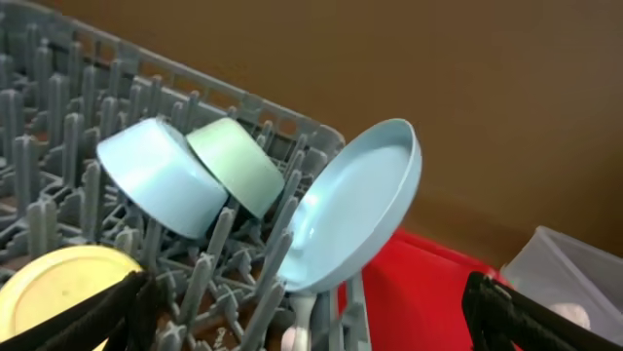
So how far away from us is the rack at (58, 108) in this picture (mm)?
That's 323mm.
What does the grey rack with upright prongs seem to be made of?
Plastic
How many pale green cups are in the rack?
There is one pale green cup.
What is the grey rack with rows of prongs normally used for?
Holding dishes to dry
